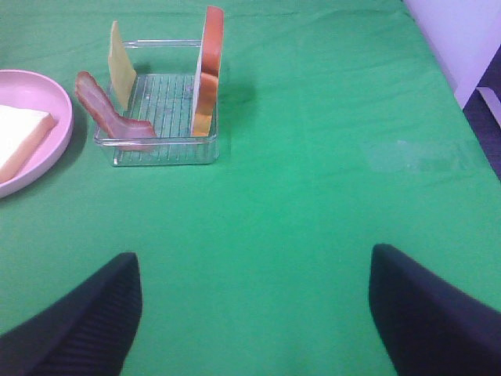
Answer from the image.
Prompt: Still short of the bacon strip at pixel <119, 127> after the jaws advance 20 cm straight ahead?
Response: yes

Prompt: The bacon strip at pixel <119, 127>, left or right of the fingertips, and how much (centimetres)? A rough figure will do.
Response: 15 cm left

